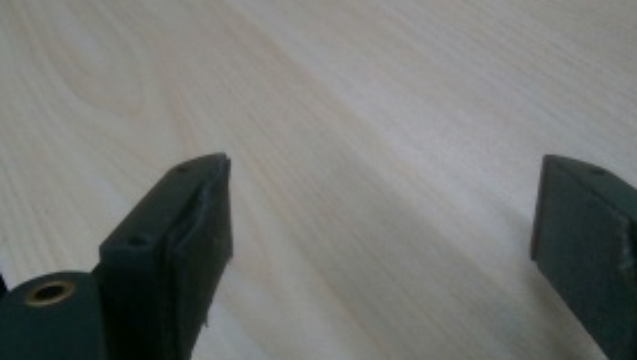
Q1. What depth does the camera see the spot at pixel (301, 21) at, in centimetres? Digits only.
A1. 16.1

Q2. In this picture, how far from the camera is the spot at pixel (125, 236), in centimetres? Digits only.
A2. 6.9

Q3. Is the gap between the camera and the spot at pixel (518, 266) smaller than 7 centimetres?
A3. Nope.

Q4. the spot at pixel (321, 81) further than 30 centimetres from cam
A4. Nope.

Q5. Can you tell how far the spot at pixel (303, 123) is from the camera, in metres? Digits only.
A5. 0.147

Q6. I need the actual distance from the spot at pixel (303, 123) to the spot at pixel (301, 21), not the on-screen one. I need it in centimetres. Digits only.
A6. 3.7

